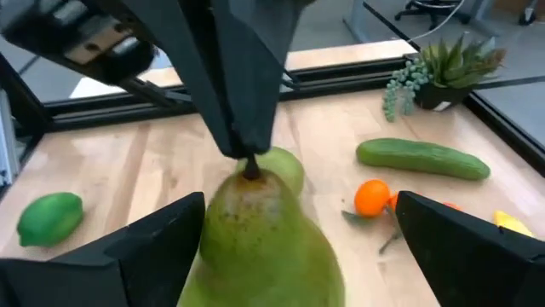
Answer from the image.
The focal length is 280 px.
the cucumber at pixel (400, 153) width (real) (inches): 1.5
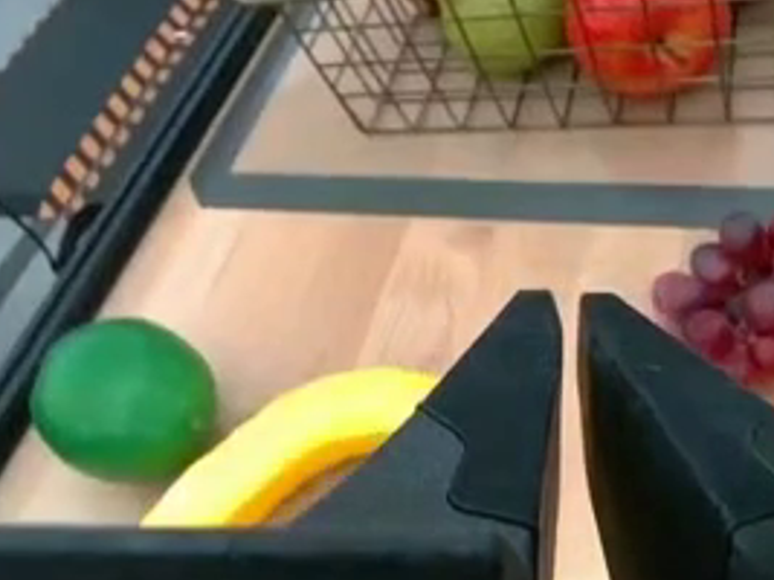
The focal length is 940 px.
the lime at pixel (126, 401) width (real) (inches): 2.9
